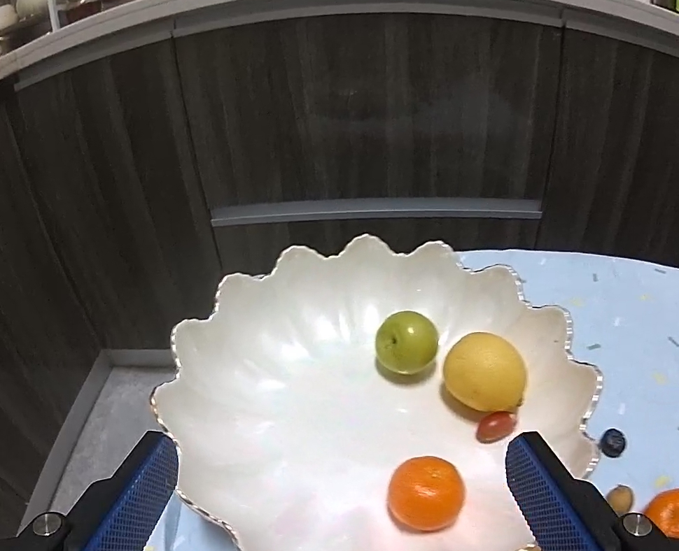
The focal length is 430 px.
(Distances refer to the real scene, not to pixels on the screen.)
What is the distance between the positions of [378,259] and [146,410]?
789 millimetres

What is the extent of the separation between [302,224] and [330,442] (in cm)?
50.5

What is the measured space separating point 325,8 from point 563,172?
0.466 metres

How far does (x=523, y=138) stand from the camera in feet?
2.067

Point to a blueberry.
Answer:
(613, 442)

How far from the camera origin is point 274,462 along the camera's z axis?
266mm

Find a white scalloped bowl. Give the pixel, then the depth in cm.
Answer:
(276, 401), 31.0 cm

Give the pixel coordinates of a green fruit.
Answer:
(407, 342)

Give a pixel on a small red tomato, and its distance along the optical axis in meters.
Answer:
(495,425), 0.267 meters

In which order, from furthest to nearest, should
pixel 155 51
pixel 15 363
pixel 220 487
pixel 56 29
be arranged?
pixel 56 29, pixel 15 363, pixel 155 51, pixel 220 487

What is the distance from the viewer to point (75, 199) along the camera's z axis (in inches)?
28.14

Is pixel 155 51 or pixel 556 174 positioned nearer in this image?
pixel 155 51

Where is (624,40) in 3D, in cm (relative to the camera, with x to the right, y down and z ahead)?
(44.9, -39.1, 50.3)

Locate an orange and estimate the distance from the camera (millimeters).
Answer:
(425, 494), 209 millimeters

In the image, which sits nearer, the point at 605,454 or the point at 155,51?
the point at 605,454

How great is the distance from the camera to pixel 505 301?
12.81 inches

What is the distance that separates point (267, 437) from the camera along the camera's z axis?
0.282 meters

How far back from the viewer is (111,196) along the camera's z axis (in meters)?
0.715

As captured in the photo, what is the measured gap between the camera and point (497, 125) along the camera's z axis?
2.042ft

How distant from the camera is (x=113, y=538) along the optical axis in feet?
0.213

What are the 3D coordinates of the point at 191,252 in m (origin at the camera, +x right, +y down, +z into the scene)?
(-0.280, -0.048, 0.785)

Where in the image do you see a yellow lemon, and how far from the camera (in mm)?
(484, 370), 269 mm

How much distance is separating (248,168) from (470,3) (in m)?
0.437
